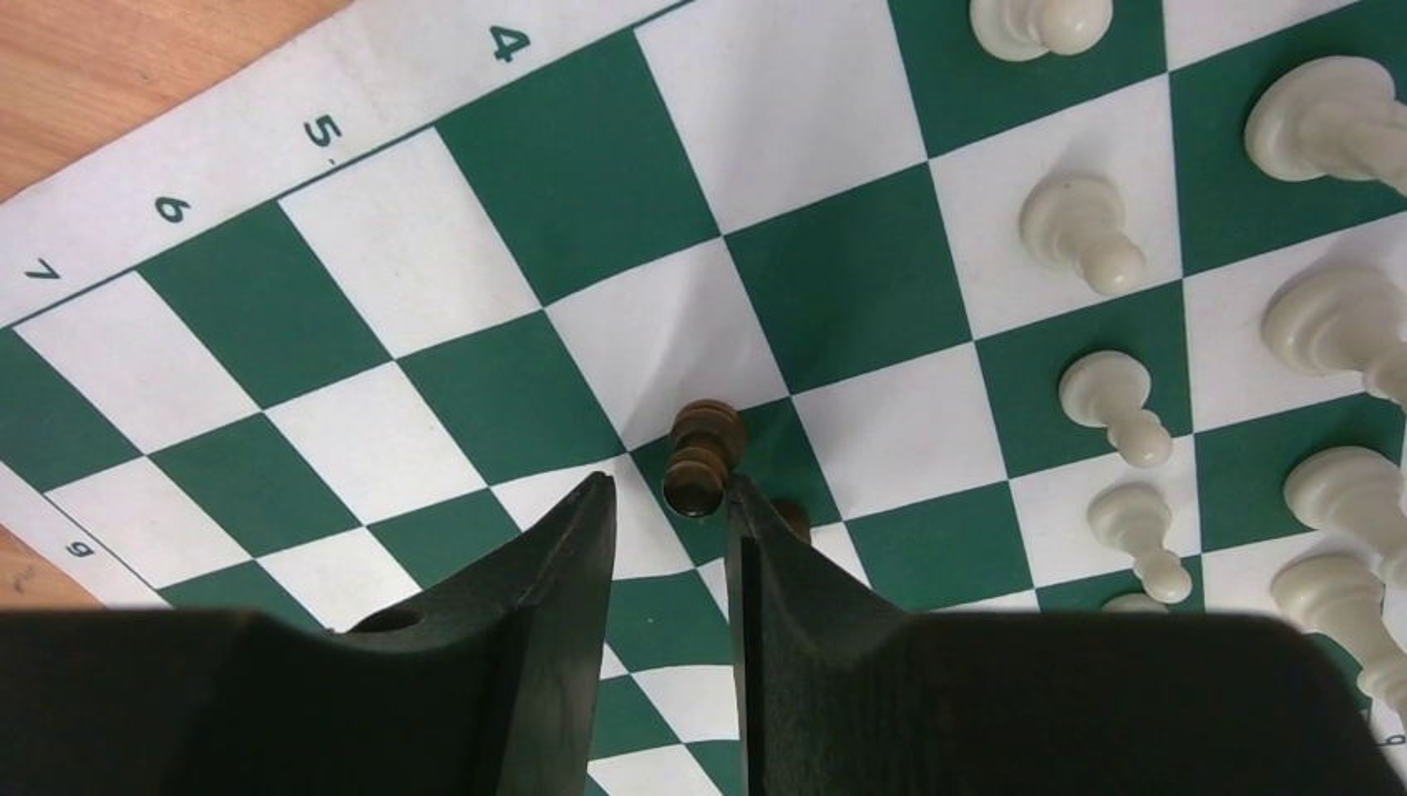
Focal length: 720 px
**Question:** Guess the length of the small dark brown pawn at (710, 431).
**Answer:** 2.4cm

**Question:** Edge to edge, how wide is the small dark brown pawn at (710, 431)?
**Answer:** 1.2cm

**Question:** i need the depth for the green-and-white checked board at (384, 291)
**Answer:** 14.0cm

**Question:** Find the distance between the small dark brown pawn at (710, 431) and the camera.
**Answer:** 14.4cm

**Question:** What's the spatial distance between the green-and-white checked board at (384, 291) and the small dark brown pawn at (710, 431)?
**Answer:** 7.0cm

